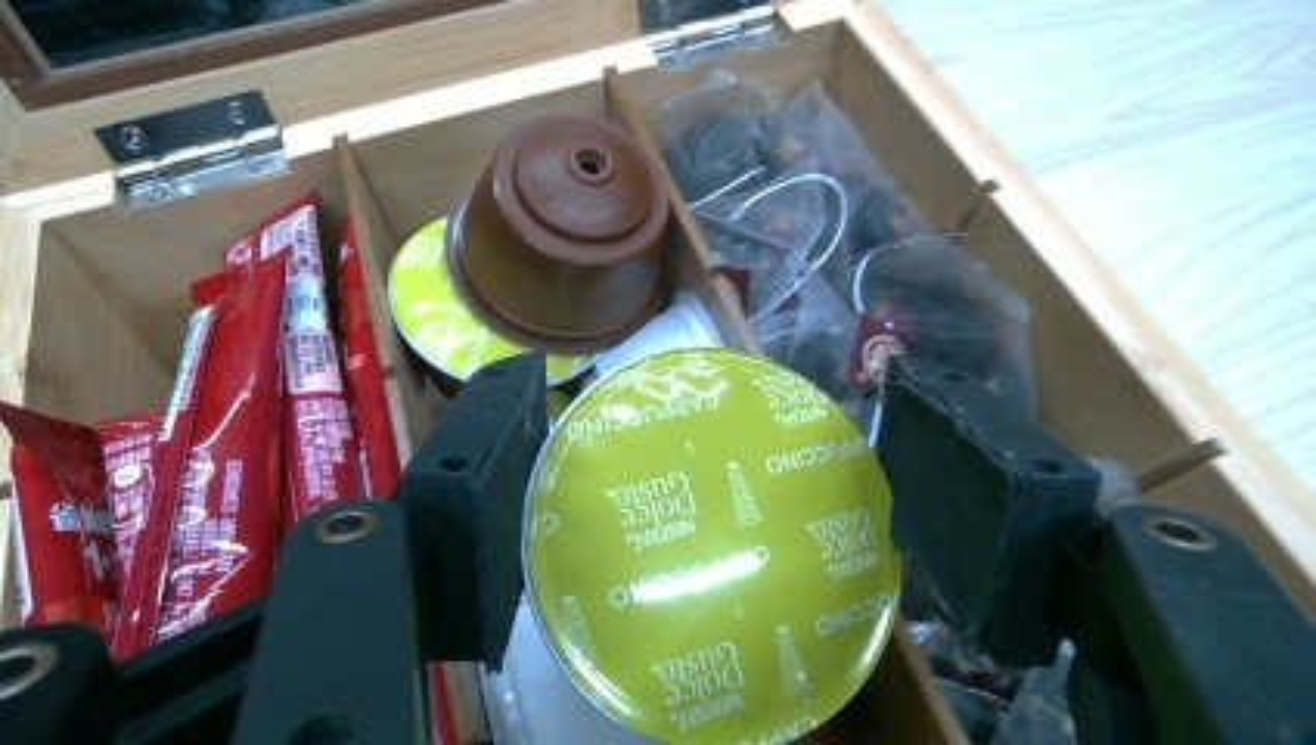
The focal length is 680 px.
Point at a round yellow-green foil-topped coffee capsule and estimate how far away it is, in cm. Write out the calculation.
Pixel: (715, 560)
Edges: (526, 546), (892, 546)
Apparent size = 892 − 526 = 366 px
Physical size ≈ 4.4 cm
Distance = focal length × physical size / apparent size = 680 × 4.4 / 366 = 8.2 cm
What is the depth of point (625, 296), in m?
0.149
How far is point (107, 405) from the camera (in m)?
0.155
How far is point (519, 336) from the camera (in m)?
0.150
